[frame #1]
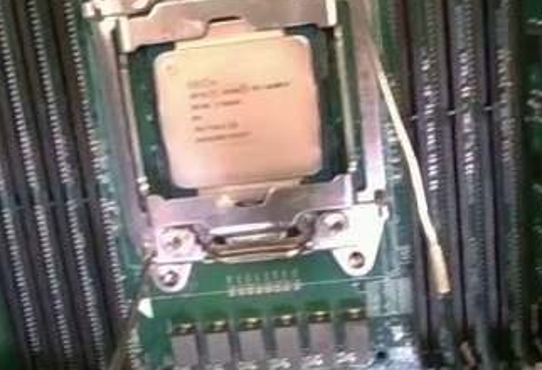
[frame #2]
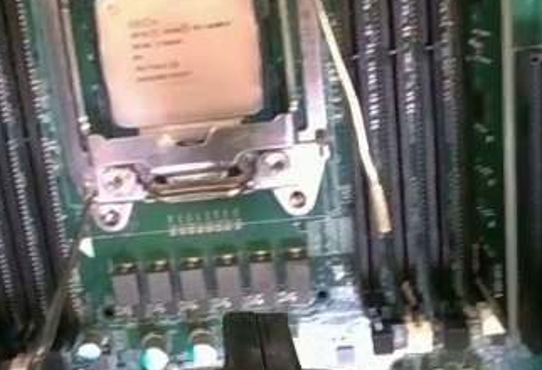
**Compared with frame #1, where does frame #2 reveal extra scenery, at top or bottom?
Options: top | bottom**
bottom

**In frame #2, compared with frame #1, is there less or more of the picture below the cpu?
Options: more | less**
more

